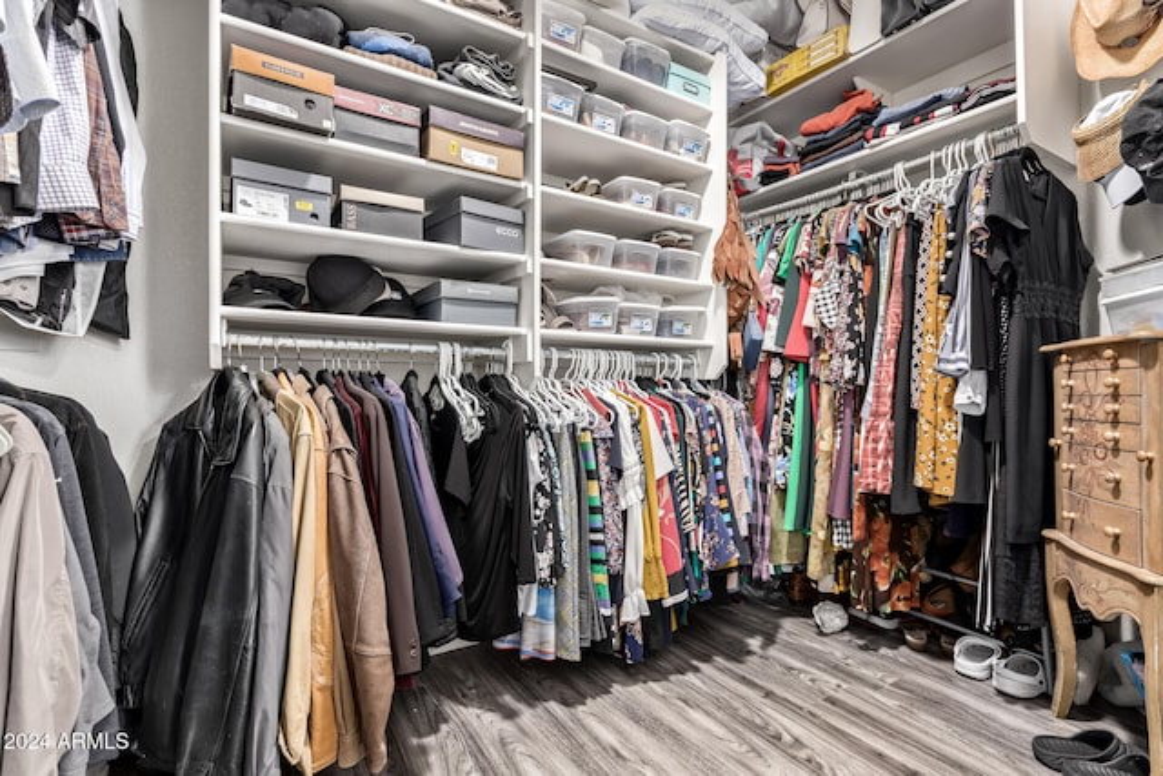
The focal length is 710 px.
> From the camera, how far is the pair of shoes on floor at (x=1000, y=667)?
About 1.82 metres.
> camera to the clear plastic storage bin at (x=582, y=248) distance pls
About 2.06 metres.
> Camera distance of the black hat on shelf at (x=262, y=291)?
About 1.63 metres.
> I'd like to know the distance between the pair of shoes on floor at (x=1000, y=667) and the clear plastic storage bin at (x=582, y=248).
About 1.58 metres.
> How far off is the shoe box at (x=280, y=91) from whoever took this picture?
About 1.55 metres.
> Distance of the surface at (x=237, y=102) from the lens?
About 1.51 metres.
> Can you tell how far the metal closet rod at (x=357, y=346) is from the camera?
About 1.76 metres.
> The shoe box at (x=280, y=91) and the metal closet rod at (x=357, y=346): distance?
About 0.60 metres.
